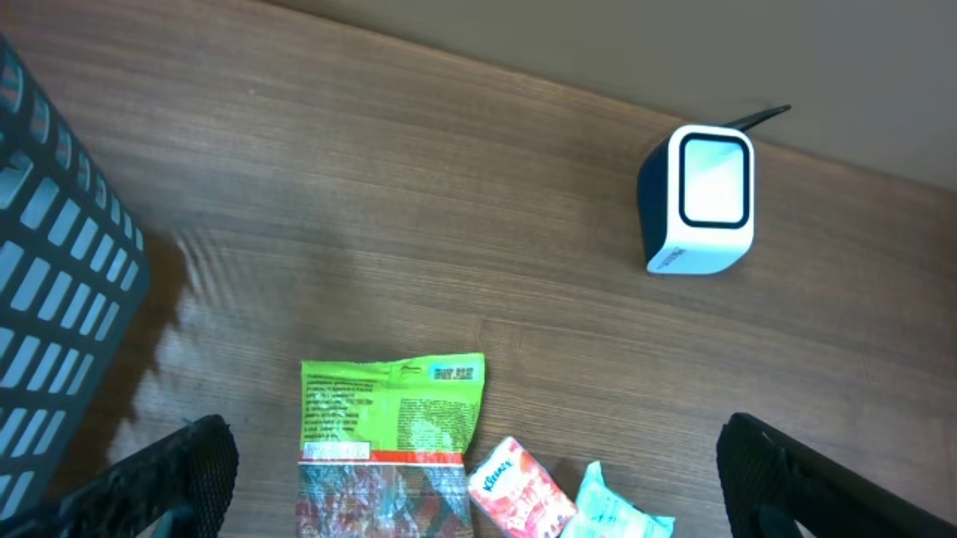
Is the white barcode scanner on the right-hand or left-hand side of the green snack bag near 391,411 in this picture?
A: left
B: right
B
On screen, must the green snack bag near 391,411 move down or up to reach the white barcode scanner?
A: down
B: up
B
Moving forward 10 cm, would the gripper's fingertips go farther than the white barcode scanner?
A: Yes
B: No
B
